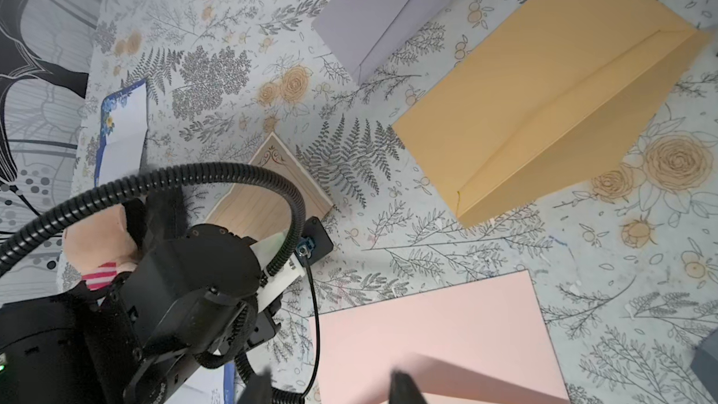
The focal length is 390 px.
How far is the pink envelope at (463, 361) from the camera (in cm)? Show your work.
Physical size ≈ 21.8 cm
Edge pixels: (318, 380), (552, 350)
Size in the image = √((552 − 318)² + (380 − 350)²) = 236 px
Depth = focal length × physical size / size in the image = 390 × 21.8 / 236 = 36.0 cm
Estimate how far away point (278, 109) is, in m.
0.484
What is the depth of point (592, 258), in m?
0.301
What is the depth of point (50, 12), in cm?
73.0
